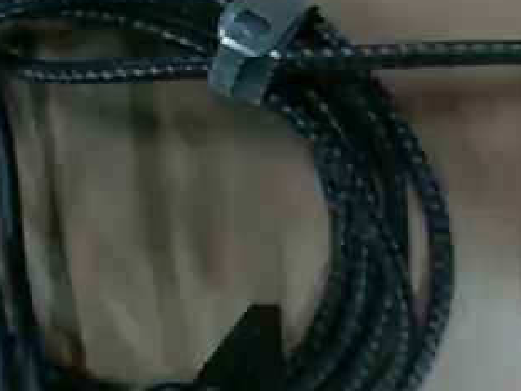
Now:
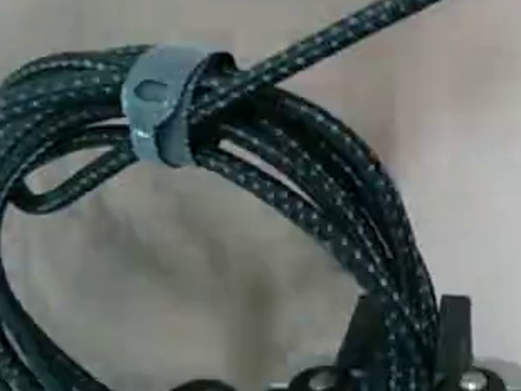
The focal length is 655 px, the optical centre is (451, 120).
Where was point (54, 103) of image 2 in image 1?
moved
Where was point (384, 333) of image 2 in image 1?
on the gripper
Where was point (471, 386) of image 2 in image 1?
on the gripper
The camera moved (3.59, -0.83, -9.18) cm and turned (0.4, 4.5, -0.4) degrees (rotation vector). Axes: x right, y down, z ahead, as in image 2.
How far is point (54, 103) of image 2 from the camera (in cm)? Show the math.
Match in image 1: it moved, so can't triangulate
Estimated depth ≈ 13.3 cm
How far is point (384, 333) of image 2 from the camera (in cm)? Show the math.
Match in image 1: it moves with the camera, so can't triangulate
Estimated depth ≈ 13.4 cm
